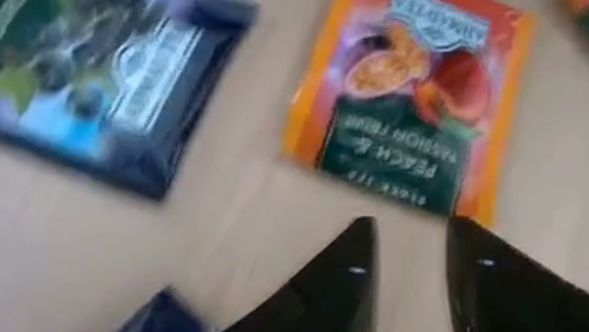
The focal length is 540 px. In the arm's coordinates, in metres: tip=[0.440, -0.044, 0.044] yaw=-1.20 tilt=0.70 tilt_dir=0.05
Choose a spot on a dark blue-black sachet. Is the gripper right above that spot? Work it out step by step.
Dark blue-black sachet: pixel (64, 41)
Spot straight below the gripper: (350, 266)
Gap right in the picture ≈ -0.081 m
Gap up in the picture ≈ 0.057 m
Picture right, in the arm's axes = (cos(yaw), sin(yaw)) = (cos(-1.20), sin(-1.20)) = (0.362, -0.932)
Picture up, in the arm's axes = (-sin(yaw), cos(yaw)) = (0.932, 0.362)
Move = gap right * picture right + gap up * picture up = -0.081 * (0.362, -0.932) + 0.057 * (0.932, 0.362) = (0.024, 0.096) m
Target = tip + move = (0.440, -0.044) + (0.024, 0.096) = (0.464, 0.052) m
Length of the move = sqrt(0.024^2 + 0.096^2) = 0.099 m
Lined up (within 0.02 m)? 0.099 >= 0.02, so no
